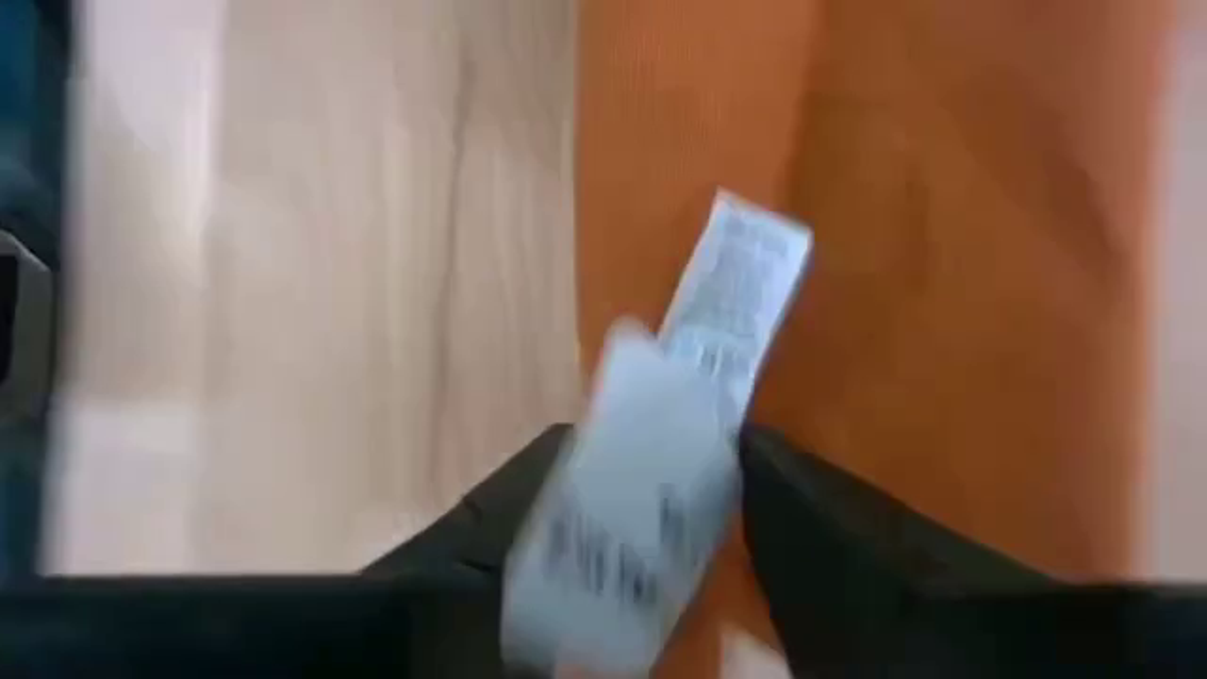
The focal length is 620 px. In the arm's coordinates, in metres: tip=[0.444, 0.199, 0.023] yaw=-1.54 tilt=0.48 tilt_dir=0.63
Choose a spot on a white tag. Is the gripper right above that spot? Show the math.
White tag: pixel (727, 312)
Spot straight below the gripper: (664, 444)
Offset right in the image ≈ 0.011 m
Offset up in the image ≈ 0.023 m
Image right, in the arm's axes = (cos(yaw), sin(yaw)) = (cos(-1.54), sin(-1.54)) = (0.031, -1.000)
Image up, in the arm's axes = (-sin(yaw), cos(yaw)) = (1.000, 0.031)
Move = offset right × image right + offset up × image up = 0.011 × (0.031, -1.000) + 0.023 × (1.000, 0.031) = (0.023, -0.010) m
Target = tip + move = (0.444, 0.199) + (0.023, -0.010) = (0.467, 0.189) m
Distance to move = √(0.023² + (-0.010)²) = 0.025 m
Lined up (within 0.02 m)? 0.025 ≥ 0.02, so no
